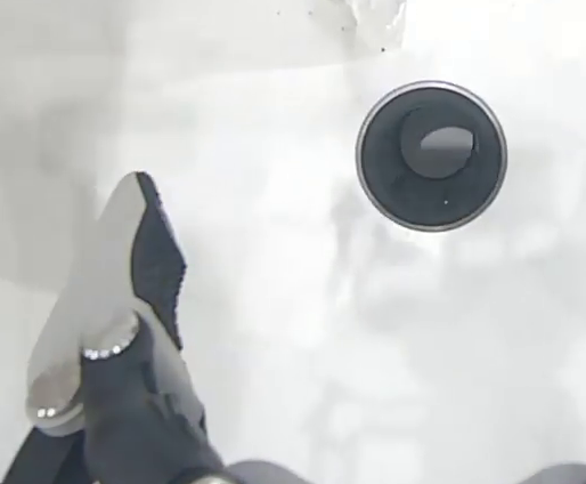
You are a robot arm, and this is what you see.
Tell me the distance between the camera and the surface at (324, 437). No need to be exact. -> 292 millimeters from the camera.
Estimate the distance from the camera to the surface at (304, 374). No need to be exact. -> 286 millimeters.
Would the surface at (57, 276) be more than 130 millimeters from the camera in this shot? Reply YES or NO. -> YES.
depth check: the surface at (501, 218) vs the surface at (17, 98), which is farther -> I'd go with the surface at (17, 98).
Is the surface at (318, 303) more than 600 millimeters from where the picture was taken? Reply YES or NO. -> NO.
Guess how far the surface at (58, 49) is from the lens. No need to be exact. -> About 281 millimeters.
Please give distance of the surface at (318, 303) from the surface at (58, 49). No need to be exact. -> Approximately 175 millimeters.
